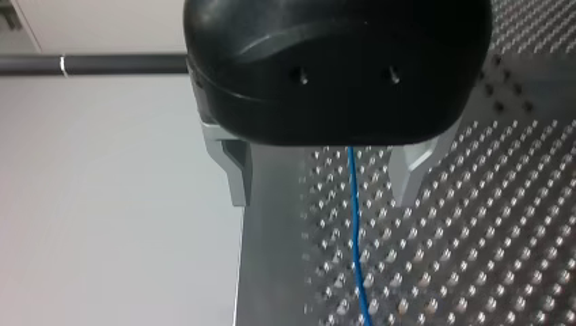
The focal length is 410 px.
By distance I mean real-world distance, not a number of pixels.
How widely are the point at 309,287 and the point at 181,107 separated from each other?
282 mm

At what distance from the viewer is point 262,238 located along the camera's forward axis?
32.2cm

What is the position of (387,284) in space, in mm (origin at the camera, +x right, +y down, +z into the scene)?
(68, 77, 294)

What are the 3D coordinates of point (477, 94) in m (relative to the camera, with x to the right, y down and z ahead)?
(0.199, -0.088, 0.446)

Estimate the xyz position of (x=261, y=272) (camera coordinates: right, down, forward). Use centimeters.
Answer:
(-2.3, 7.1, 30.2)

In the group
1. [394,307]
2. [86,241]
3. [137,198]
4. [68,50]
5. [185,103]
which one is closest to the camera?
[394,307]

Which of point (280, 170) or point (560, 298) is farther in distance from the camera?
point (280, 170)

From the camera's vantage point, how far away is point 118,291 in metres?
0.303

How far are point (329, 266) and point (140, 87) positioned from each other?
0.356 m

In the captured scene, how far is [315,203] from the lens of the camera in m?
0.346

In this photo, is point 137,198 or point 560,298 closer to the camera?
point 560,298

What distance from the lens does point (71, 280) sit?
31.0 cm

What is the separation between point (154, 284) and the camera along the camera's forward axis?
306mm

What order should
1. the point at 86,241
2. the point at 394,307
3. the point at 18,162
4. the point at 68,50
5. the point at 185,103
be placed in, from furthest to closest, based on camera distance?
the point at 68,50, the point at 185,103, the point at 18,162, the point at 86,241, the point at 394,307

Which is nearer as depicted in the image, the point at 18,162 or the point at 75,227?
the point at 75,227

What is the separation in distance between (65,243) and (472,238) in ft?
1.058

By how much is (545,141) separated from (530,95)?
0.075 metres

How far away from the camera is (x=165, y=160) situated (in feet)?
1.340

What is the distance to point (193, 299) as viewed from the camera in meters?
0.296

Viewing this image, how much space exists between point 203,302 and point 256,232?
2.56 inches

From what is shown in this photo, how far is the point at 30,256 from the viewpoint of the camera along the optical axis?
327 mm

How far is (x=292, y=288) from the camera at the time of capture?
29.3cm

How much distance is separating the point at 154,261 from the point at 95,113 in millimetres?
237
